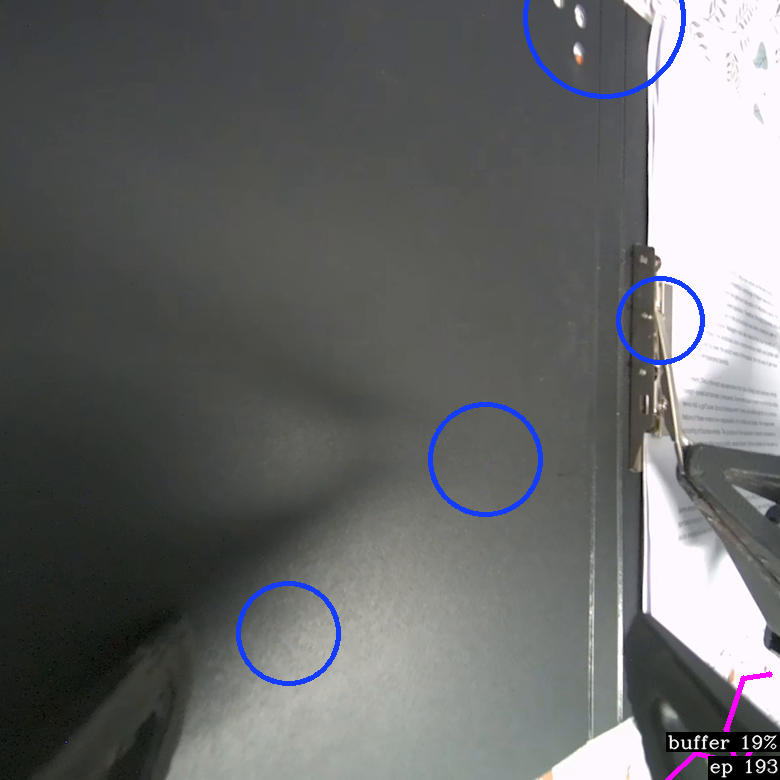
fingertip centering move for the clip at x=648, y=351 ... 0.11m right / 0.01m up
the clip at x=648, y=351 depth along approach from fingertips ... 0.13m
